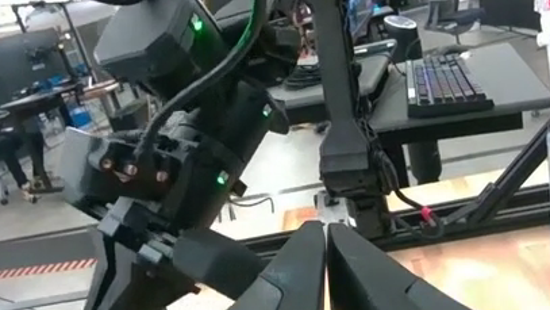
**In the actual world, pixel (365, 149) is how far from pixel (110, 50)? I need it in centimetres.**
35.6 cm.

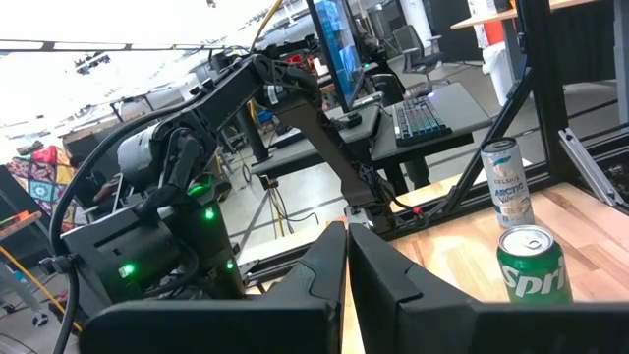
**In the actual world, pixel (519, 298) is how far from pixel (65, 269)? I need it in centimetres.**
45.4 cm.

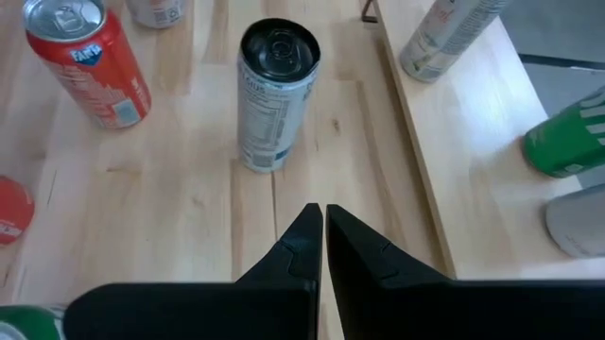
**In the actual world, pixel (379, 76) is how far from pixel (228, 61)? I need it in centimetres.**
20.3 cm.

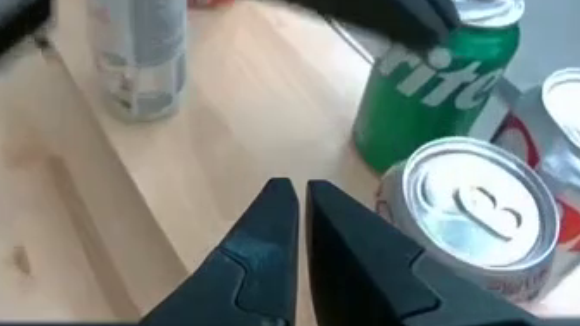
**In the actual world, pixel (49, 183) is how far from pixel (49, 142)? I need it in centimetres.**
3.7 cm.

